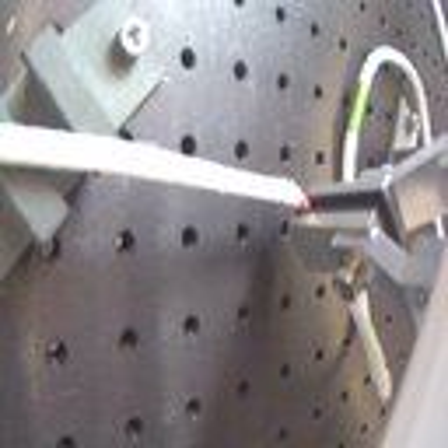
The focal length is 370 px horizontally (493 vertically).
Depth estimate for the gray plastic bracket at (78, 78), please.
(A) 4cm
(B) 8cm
B
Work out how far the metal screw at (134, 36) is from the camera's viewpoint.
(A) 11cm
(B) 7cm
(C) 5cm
A
